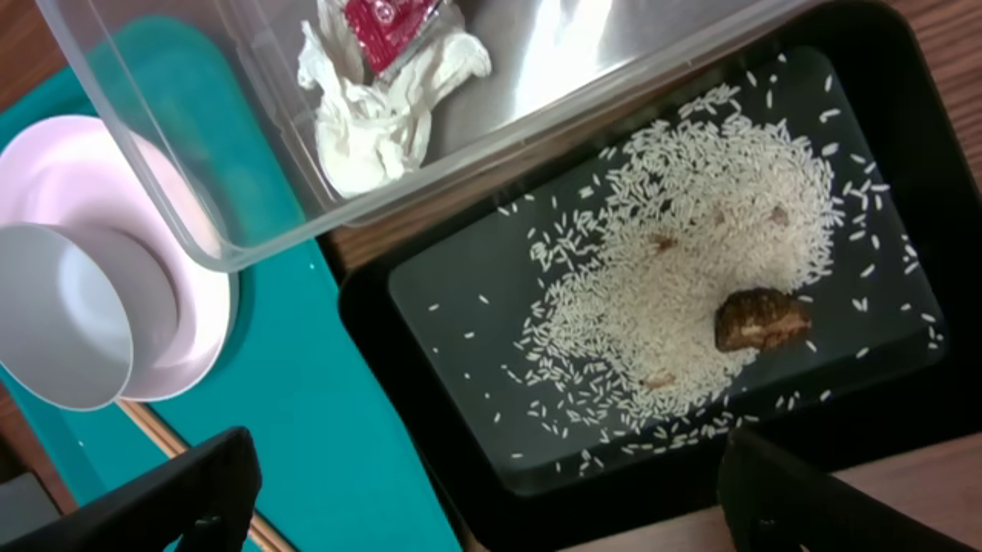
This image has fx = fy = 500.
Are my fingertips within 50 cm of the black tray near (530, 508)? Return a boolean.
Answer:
True
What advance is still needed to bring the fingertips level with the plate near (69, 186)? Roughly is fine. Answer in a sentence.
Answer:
Along where the gripper points, the separation between its tips and the plate near (69, 186) is 25 cm.
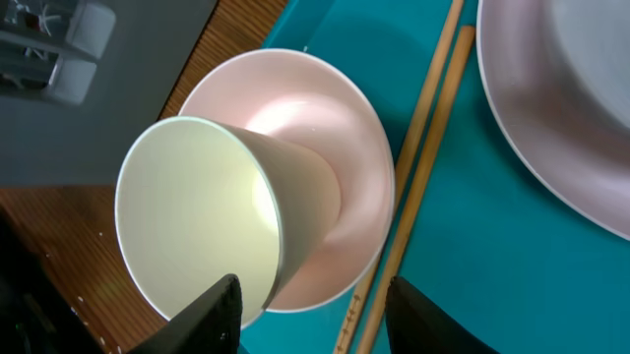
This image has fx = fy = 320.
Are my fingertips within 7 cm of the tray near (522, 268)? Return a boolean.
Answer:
False
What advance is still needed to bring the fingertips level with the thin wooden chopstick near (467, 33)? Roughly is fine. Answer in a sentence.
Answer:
Along where the gripper points, the separation between its tips and the thin wooden chopstick near (467, 33) is 9 cm.
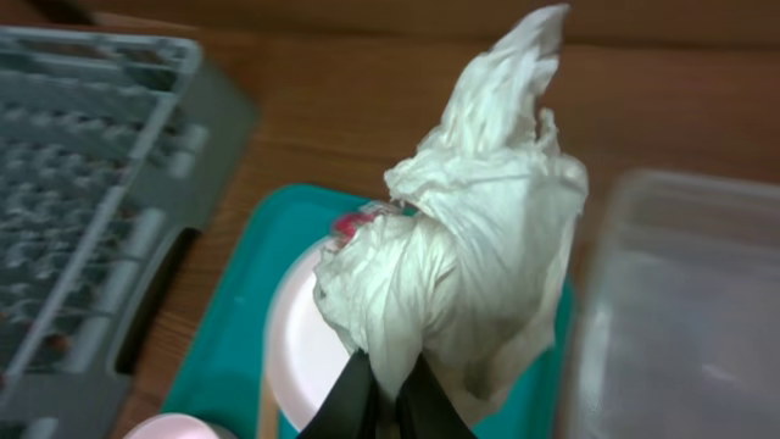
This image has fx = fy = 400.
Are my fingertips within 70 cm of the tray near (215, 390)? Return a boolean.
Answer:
True
